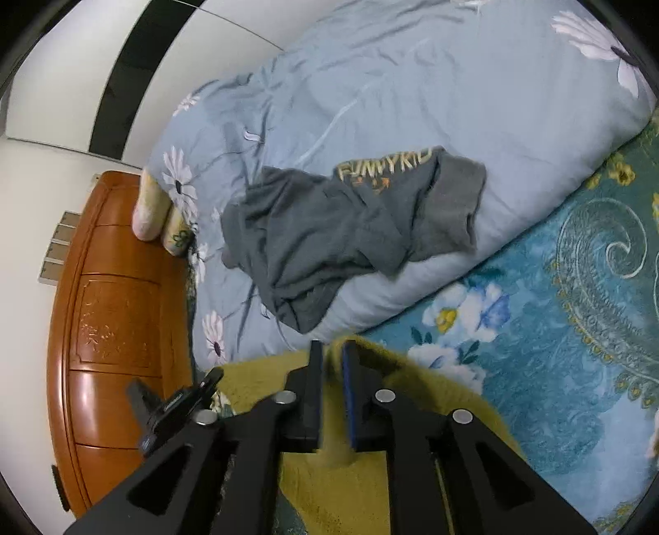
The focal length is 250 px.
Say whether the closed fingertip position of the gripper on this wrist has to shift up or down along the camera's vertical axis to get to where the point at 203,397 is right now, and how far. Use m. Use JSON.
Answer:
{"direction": "down", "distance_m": 0.123}

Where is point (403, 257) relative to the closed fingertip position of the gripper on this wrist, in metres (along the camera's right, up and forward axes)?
(0.076, 0.062, 0.123)

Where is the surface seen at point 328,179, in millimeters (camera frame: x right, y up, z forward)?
(1, 151, 349)

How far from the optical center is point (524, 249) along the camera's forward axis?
0.663 feet

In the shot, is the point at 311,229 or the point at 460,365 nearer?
the point at 460,365

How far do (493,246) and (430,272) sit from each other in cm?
7.2

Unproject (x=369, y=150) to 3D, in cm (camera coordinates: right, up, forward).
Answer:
(5.8, 18.7, 32.2)

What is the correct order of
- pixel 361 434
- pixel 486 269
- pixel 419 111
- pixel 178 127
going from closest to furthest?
pixel 361 434
pixel 486 269
pixel 419 111
pixel 178 127

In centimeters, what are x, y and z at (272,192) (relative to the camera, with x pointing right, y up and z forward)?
(-8.9, 14.4, 38.1)

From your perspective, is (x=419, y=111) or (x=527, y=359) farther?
(x=419, y=111)

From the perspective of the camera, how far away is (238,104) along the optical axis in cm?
61.2

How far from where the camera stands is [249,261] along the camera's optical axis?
1.336 ft

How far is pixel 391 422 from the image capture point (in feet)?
0.214

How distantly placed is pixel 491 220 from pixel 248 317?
1.305 ft

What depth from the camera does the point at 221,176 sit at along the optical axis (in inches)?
21.54

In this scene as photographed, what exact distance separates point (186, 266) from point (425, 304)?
3.338ft

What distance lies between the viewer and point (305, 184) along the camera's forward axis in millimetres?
359

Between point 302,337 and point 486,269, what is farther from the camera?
point 302,337

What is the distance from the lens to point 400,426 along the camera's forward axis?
6.2 cm

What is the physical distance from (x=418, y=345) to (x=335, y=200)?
0.210 m

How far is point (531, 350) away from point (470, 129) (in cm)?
24.4

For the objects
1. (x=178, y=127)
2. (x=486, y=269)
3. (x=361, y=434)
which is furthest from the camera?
(x=178, y=127)

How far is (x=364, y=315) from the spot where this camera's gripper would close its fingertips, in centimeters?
17.4

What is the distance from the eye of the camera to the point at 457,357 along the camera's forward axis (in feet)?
0.796

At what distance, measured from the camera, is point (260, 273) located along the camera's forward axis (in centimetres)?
37.7

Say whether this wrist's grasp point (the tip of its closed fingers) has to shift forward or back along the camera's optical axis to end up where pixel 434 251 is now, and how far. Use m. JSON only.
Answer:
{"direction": "forward", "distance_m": 0.105}

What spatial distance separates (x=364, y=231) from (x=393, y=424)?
0.690ft
